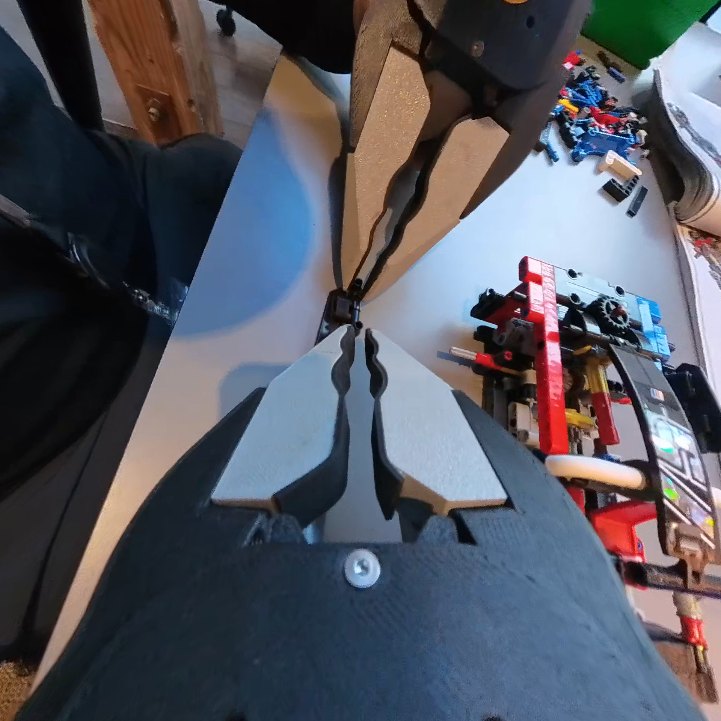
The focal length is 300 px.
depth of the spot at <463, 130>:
13.8 cm
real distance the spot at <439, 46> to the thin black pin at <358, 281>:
10.3 cm
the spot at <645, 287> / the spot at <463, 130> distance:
23.1 cm
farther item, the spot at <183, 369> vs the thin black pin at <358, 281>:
The thin black pin at <358, 281>
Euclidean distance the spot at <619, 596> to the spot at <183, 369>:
16.5 cm
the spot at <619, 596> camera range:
5.0 cm
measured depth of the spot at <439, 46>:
12.6 cm
